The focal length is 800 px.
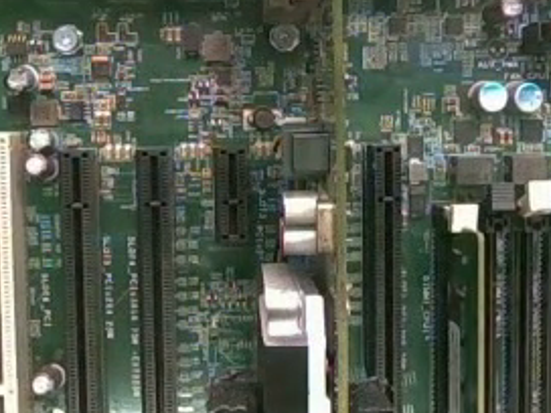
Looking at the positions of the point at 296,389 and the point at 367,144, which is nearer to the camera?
the point at 296,389

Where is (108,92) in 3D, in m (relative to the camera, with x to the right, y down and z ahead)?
(-0.045, -0.031, 0.214)

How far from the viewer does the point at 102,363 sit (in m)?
0.220

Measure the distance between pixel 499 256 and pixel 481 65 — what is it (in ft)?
0.173

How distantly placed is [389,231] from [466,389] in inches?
1.93

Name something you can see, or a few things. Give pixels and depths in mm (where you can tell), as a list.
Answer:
- motherboard (175, 71): 214 mm
- graphics card (288, 347)

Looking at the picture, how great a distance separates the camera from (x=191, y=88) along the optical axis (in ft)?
0.705

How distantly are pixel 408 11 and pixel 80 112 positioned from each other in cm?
9.4

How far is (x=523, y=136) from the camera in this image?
222 millimetres

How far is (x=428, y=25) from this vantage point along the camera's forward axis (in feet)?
0.714

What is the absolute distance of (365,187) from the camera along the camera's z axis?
0.218 m

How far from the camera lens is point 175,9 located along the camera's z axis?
0.698 ft

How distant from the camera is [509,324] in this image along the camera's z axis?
226mm

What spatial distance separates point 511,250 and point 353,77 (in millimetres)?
64

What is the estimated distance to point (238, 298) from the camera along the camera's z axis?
0.727 ft

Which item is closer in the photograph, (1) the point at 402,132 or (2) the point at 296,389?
(2) the point at 296,389

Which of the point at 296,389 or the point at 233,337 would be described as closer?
the point at 296,389

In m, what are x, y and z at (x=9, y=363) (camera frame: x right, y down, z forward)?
(-0.070, 0.041, 0.208)
